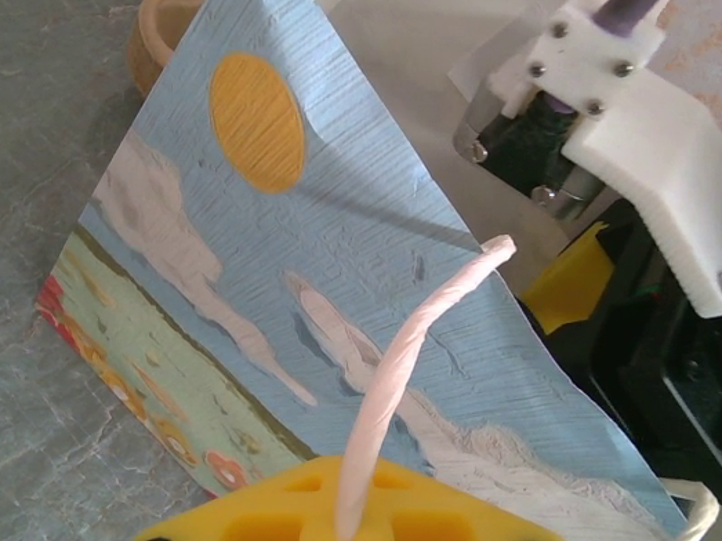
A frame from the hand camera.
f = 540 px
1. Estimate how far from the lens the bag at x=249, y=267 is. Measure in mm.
approx. 147 mm
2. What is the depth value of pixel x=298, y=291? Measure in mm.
approx. 141 mm
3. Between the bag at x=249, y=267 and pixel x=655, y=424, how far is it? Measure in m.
approx. 0.11 m
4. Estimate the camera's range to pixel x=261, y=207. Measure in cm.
approx. 13 cm
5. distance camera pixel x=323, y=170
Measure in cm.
approx. 11 cm
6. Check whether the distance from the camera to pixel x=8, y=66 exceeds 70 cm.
nope
